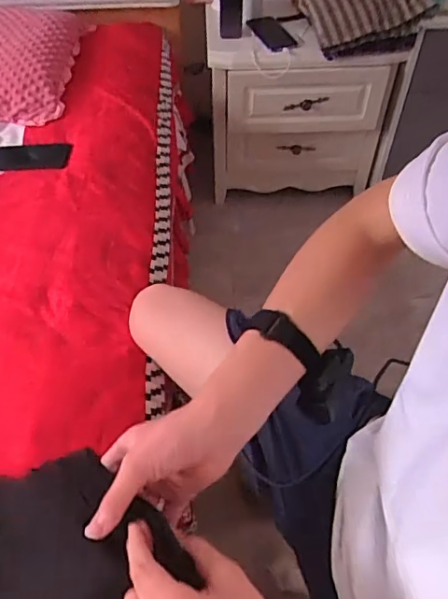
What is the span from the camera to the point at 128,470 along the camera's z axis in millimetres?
427

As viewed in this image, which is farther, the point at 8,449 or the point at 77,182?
the point at 77,182

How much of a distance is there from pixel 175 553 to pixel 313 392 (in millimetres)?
170

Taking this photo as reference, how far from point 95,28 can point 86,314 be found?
86.2 cm

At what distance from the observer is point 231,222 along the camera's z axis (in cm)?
153.0

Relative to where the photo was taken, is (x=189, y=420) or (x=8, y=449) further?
(x=8, y=449)

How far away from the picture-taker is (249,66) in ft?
3.95

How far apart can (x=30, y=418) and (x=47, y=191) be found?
0.47 metres

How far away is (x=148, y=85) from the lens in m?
1.20

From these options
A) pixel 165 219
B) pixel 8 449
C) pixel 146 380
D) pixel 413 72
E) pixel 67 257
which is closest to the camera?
pixel 8 449

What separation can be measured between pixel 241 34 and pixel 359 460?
109.6 cm

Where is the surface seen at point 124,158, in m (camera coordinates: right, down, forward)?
(-0.196, -0.279, 1.028)

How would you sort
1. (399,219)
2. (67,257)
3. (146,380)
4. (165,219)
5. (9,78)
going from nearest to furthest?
(399,219) < (146,380) < (67,257) < (165,219) < (9,78)

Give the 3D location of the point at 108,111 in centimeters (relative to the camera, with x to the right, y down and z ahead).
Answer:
(-24.9, -40.6, 111.9)

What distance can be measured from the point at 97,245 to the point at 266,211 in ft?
2.43

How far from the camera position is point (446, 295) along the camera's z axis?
0.38m

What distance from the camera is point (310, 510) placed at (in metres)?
0.57

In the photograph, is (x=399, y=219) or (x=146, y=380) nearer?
(x=399, y=219)

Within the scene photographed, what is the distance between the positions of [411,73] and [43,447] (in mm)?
1136

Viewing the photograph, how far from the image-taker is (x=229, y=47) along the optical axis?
1.19 m

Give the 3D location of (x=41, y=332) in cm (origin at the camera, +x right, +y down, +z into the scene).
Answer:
(-27.8, 5.0, 80.1)

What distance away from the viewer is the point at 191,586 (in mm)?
367

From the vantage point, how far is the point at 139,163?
1.03m
